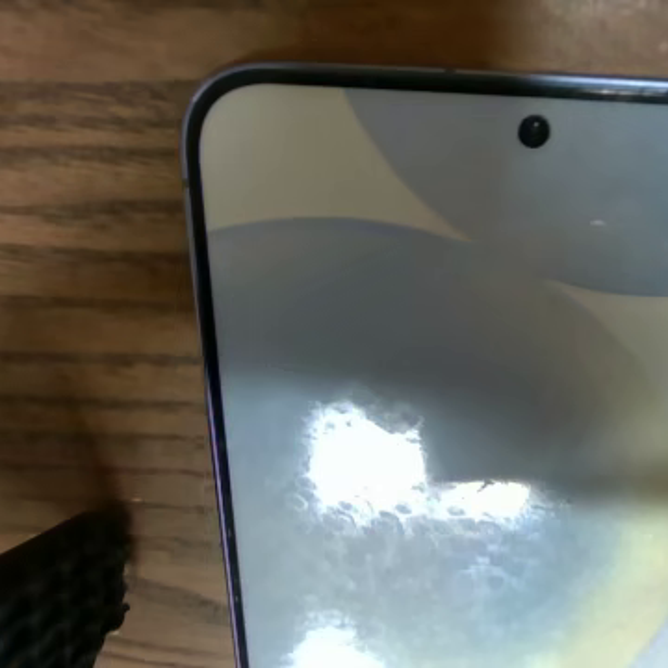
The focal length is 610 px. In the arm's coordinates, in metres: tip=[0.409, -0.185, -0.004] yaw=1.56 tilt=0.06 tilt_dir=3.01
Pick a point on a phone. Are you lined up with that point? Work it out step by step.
Phone: pixel (520, 260)
Spot straight below the gripper: (407, 548)
Gap right in the picture ~ 0.012 m
Gap up in the picture ~ 0.050 m
Picture right, in the arm's axes = (cos(yaw), sin(yaw)) = (cos(1.56), sin(1.56)) = (0.011, 1.000)
Picture up, in the arm's axes = (-sin(yaw), cos(yaw)) = (-1.000, 0.011)
Move = gap right * picture right + gap up * picture up = 0.012 * (0.011, 1.000) + 0.050 * (-1.000, 0.011) = (-0.050, 0.013) m
New position = tip + move = (0.409, -0.185) + (-0.050, 0.013) = (0.359, -0.172) m
Distance to move = sqrt((-0.050)**2 + 0.013**2) = 0.052 m
Lined up (within 0.02 m)? 0.052 >= 0.02, so no
